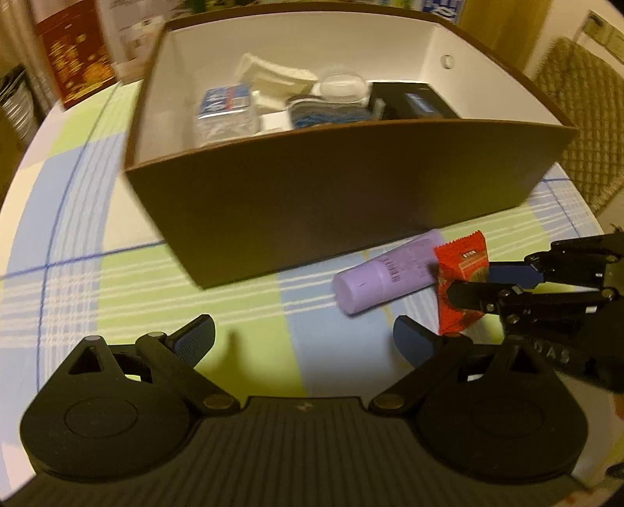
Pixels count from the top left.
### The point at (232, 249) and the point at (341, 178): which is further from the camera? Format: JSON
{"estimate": "point at (232, 249)"}

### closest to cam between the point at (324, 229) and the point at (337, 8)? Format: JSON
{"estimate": "point at (324, 229)"}

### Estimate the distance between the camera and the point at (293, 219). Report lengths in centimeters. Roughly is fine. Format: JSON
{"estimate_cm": 16}

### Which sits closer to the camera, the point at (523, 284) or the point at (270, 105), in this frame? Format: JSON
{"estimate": "point at (523, 284)"}

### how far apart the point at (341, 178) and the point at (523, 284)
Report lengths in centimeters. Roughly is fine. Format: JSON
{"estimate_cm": 14}

